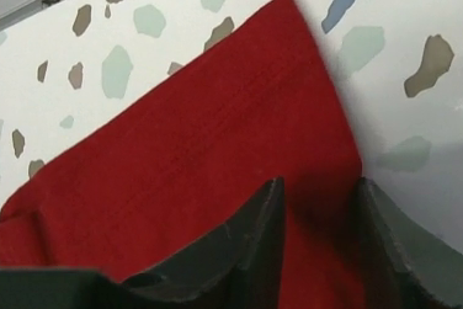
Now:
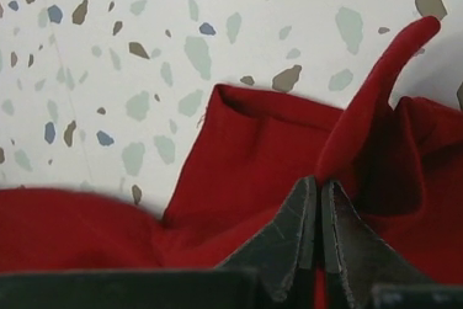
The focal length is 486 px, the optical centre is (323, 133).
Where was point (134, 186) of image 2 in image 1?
out of view
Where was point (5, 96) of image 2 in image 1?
out of view
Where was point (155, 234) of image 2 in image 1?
out of view
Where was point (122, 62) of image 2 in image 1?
out of view
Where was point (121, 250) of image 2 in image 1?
out of view
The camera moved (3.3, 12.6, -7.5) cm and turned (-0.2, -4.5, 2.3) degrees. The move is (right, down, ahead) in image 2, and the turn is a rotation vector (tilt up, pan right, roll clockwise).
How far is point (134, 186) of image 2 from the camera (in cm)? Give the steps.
Match in image 1: out of view, so can't triangulate
Depth ≈ 30.0 cm
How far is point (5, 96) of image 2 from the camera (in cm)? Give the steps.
Match in image 1: out of view, so can't triangulate
Depth ≈ 35.5 cm
